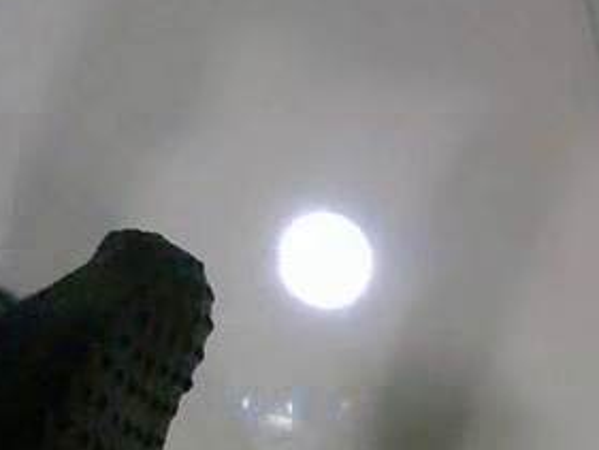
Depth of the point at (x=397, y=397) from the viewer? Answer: 60.4 cm
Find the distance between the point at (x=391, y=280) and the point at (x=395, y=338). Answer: 4.0 cm
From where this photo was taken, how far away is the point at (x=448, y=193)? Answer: 61.1 cm
